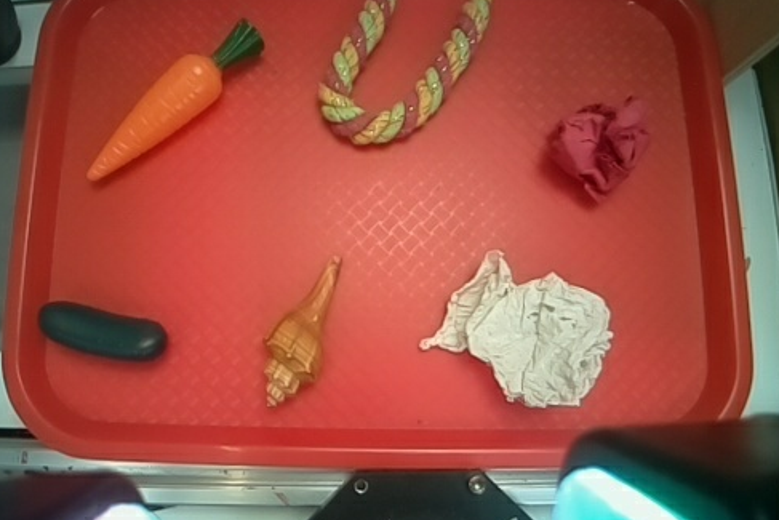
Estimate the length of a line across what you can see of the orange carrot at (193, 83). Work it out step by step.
Actual size ≈ 12.2 cm
Endpoints: (96, 181), (252, 25)
Apparent size = √((252 − 96)² + (181 − 25)²) = 221 px
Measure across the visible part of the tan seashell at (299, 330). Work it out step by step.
Actual size ≈ 2.4 cm
Endpoints: (275, 326), (322, 335)
Apparent size = √((322 − 275)² + (335 − 326)²) = 48 px
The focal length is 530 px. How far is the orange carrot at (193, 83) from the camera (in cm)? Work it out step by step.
Depth = focal length × actual size / apparent size = 530 × 12.2 / 221 = 29.3 cm
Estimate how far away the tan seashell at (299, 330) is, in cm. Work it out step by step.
Depth = focal length × actual size / apparent size = 530 × 2.4 / 48 = 26.5 cm
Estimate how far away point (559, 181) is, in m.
0.296
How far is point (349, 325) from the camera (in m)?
0.287
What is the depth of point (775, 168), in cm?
31.2
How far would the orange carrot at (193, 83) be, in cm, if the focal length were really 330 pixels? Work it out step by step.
Depth = focal length × actual size / apparent size = 330 × 12.2 / 221 = 18.2 cm
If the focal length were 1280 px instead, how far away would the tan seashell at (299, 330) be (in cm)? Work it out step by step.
Depth = focal length × actual size / apparent size = 1280 × 2.4 / 48 = 64.0 cm
